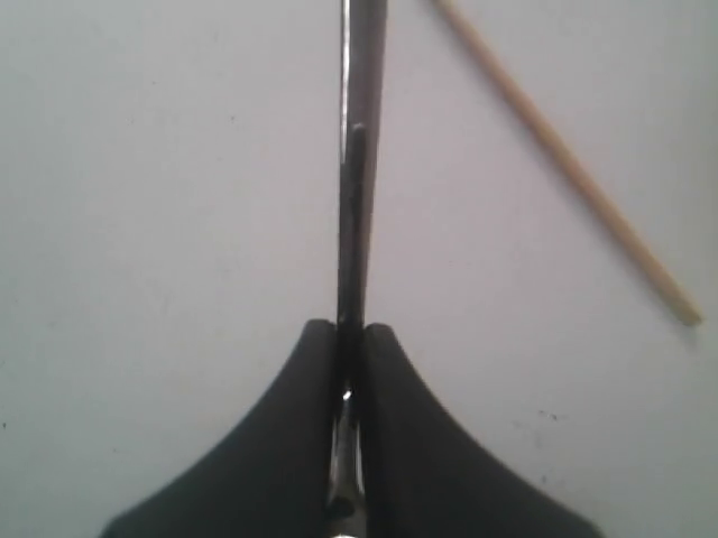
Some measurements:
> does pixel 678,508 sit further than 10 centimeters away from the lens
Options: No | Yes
Yes
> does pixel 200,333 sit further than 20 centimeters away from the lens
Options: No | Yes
Yes
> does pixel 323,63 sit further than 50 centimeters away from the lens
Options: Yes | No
No
